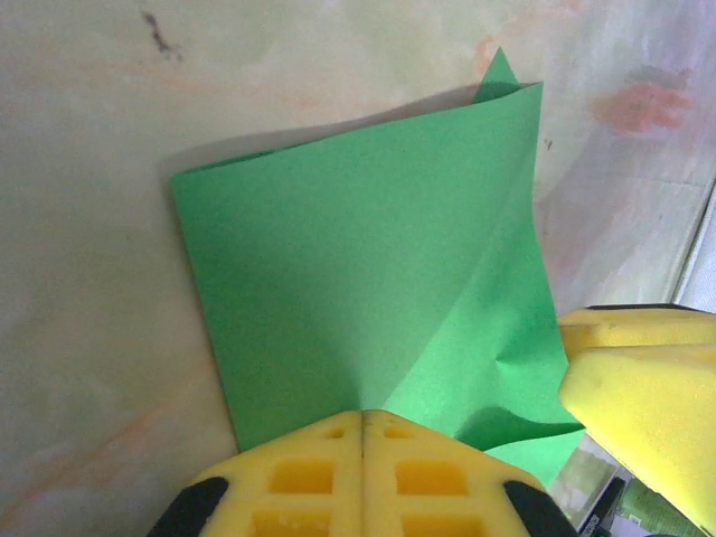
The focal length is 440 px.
The distance from the camera to the spot at column 604, row 82 is 14.0cm.
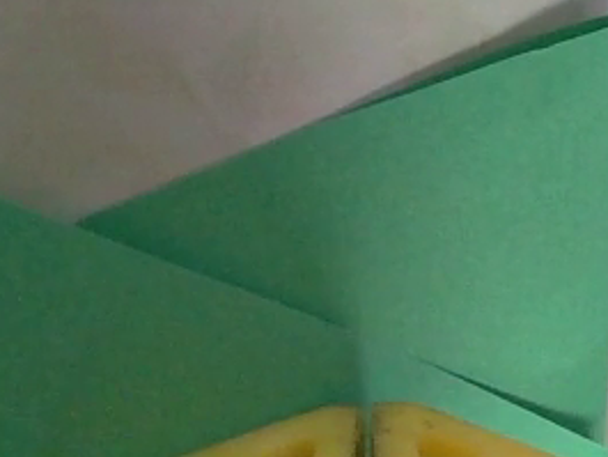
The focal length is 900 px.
The distance from the camera to the spot at column 299, row 44 is 7.4cm.
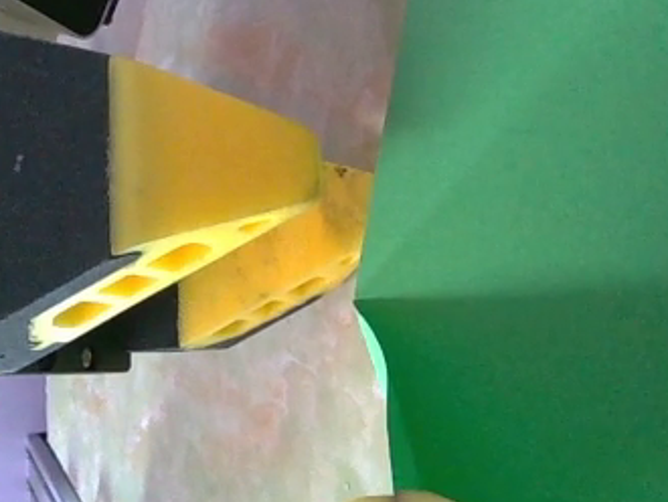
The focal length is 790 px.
The distance from the camera to the spot at column 223, row 79 is 28.5cm.
